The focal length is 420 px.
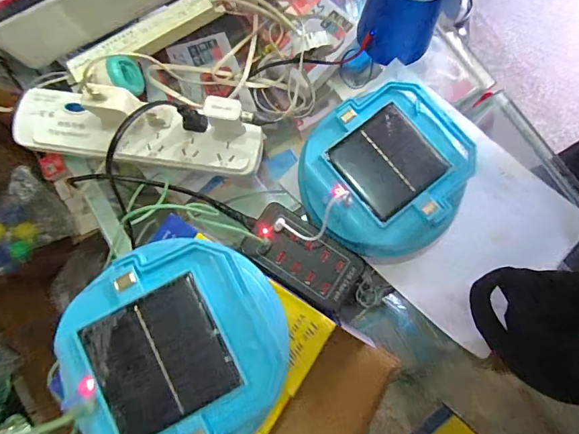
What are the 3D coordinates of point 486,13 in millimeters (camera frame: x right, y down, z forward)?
(684, -705, 1379)

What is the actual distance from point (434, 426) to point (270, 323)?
22.2cm

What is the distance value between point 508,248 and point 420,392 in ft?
0.887

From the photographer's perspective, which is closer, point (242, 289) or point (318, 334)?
point (242, 289)

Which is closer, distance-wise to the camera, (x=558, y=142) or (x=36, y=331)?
(x=36, y=331)

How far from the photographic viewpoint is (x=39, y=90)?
488 mm

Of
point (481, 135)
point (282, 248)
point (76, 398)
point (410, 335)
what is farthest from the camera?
point (410, 335)

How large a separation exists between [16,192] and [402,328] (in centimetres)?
87.8

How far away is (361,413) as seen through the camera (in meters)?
0.452

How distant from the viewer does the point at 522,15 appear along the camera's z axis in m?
1.382

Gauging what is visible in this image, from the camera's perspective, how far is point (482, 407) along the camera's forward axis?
59.4 centimetres

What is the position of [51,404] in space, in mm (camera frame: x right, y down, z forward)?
(-522, 413, 977)

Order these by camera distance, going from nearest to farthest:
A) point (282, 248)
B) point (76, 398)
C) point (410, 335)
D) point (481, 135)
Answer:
point (76, 398)
point (282, 248)
point (481, 135)
point (410, 335)

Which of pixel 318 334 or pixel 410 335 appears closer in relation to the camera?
pixel 318 334

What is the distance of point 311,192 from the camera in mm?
424

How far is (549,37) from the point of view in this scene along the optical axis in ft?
4.488

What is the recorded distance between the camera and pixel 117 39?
0.506 meters

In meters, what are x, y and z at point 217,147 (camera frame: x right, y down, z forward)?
(-0.078, -0.078, 0.465)

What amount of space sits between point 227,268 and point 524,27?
1520mm

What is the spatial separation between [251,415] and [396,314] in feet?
1.195

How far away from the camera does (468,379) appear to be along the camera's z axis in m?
0.613

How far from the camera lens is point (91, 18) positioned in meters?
0.498

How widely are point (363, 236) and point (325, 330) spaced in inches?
3.81
